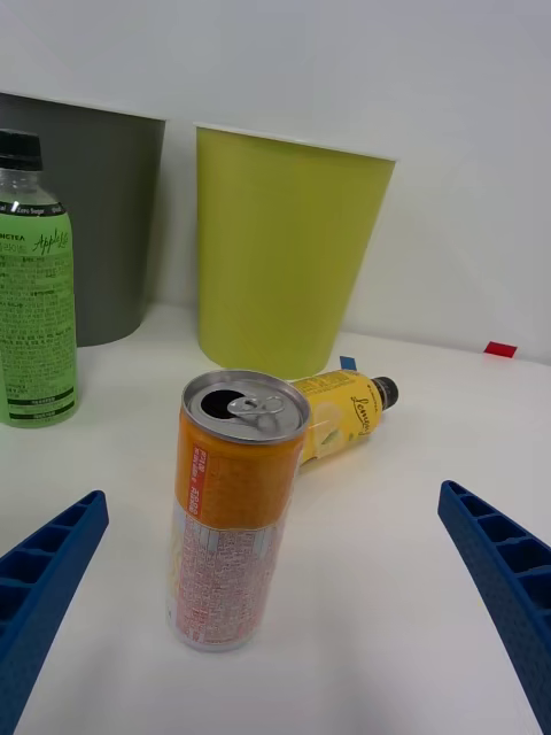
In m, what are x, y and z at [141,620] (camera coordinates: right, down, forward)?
(-0.068, 0.130, 0.231)

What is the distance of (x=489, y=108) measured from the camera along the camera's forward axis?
500mm

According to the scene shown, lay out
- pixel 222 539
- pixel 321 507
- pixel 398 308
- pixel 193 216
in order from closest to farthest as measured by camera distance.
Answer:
pixel 222 539, pixel 321 507, pixel 193 216, pixel 398 308

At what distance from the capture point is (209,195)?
41.2 cm

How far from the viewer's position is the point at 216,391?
19.0 centimetres

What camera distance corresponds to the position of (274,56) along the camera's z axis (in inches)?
18.92

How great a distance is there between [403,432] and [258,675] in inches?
10.45

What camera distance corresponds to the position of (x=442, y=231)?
0.570m

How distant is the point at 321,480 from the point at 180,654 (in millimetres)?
164

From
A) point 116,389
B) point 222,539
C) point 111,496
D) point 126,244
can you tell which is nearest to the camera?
point 222,539

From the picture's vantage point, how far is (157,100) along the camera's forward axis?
50.4 cm

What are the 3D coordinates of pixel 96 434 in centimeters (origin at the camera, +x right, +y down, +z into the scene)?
(-14.0, 5.2, 35.6)

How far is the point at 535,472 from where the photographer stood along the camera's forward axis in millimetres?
405

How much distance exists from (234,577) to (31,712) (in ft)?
0.337

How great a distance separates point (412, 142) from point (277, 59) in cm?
17.8

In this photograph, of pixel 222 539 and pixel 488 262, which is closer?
pixel 222 539

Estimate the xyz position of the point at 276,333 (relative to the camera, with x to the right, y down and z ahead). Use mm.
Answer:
(2, -35, 454)

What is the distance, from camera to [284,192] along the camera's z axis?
37.3 centimetres

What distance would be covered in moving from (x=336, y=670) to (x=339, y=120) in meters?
0.522

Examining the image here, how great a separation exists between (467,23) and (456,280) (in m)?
0.281

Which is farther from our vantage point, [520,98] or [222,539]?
[520,98]

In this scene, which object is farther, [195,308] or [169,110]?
[195,308]

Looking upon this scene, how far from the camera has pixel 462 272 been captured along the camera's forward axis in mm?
596
